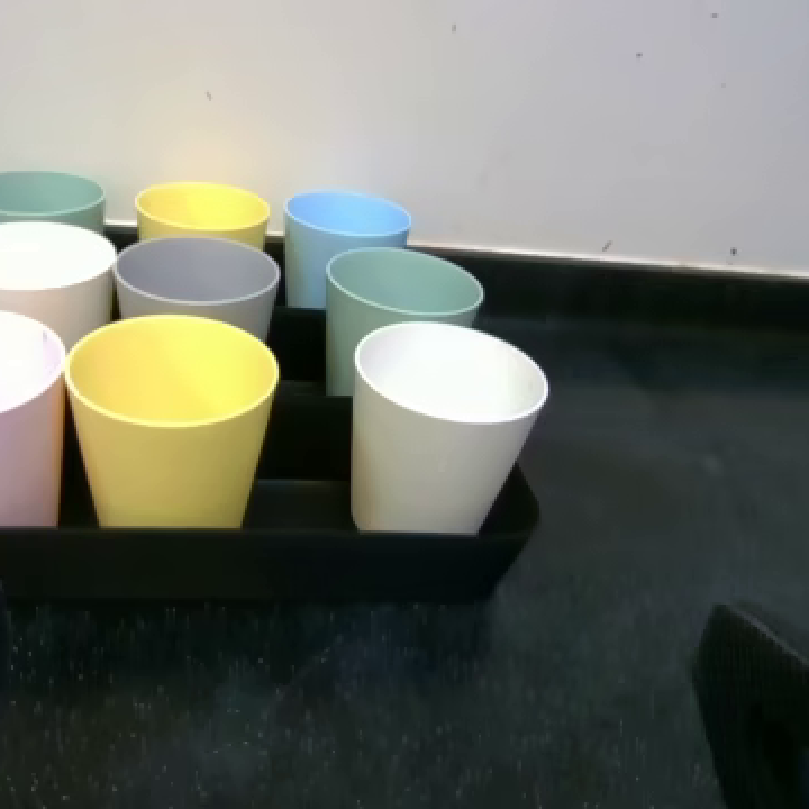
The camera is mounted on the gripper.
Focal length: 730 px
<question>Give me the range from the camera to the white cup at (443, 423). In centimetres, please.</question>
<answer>I'd estimate 24.8 cm.</answer>
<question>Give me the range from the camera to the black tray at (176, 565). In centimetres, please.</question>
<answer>I'd estimate 26.1 cm.</answer>
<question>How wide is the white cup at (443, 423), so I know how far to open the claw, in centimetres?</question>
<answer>Around 6.4 cm, I'd say.</answer>
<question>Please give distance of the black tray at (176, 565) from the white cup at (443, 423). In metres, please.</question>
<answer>About 0.107 m apart.</answer>
